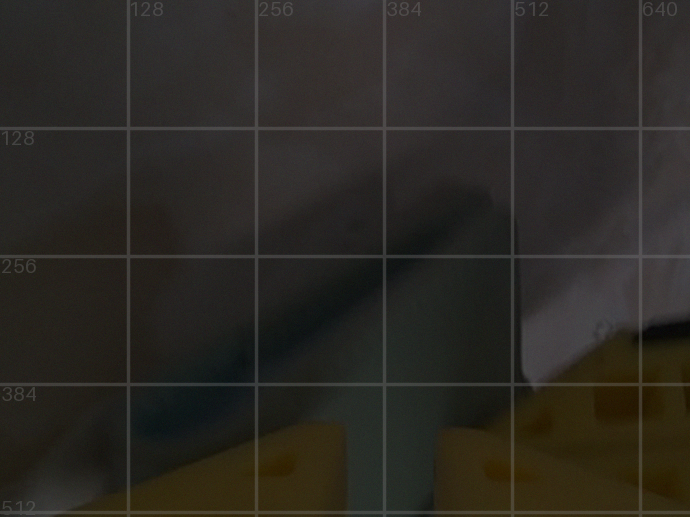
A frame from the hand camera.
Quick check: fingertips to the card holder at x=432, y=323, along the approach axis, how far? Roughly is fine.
About 3 centimeters
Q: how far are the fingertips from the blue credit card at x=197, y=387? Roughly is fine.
About 3 centimeters
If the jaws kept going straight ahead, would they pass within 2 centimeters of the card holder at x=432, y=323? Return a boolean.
True
